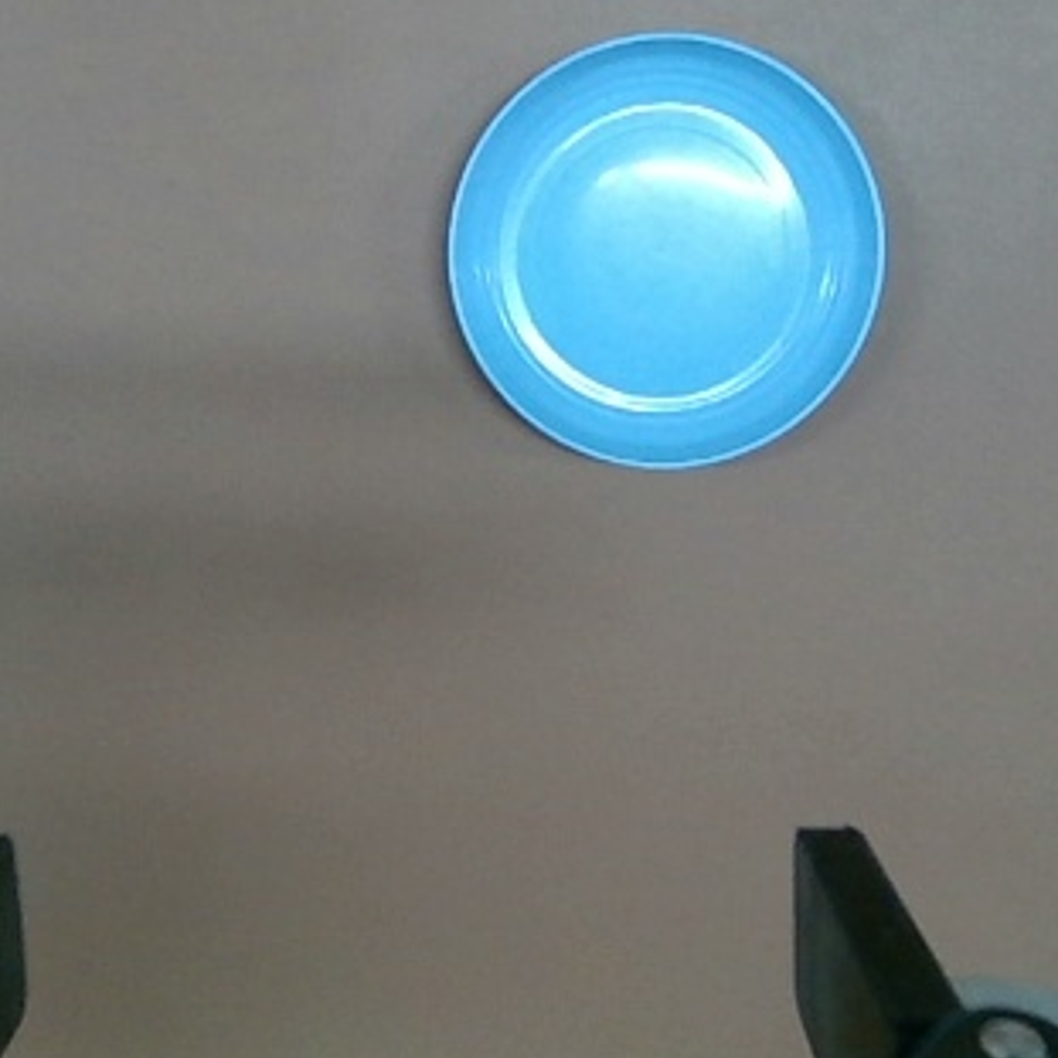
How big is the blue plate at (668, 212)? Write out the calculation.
Actual size ≈ 19.6 cm
Edges: (666, 35), (666, 467)
Size in pixels = 467 − 35 = 432 px
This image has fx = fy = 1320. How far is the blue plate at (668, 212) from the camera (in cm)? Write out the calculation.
Depth = focal length × actual size / size in pixels = 1320 × 19.6 / 432 = 59.9 cm
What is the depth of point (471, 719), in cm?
65.6
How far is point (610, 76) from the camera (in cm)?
59.8
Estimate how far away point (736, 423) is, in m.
0.61
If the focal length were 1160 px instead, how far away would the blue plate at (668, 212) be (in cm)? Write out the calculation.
Depth = focal length × actual size / size in pixels = 1160 × 19.6 / 432 = 52.6 cm
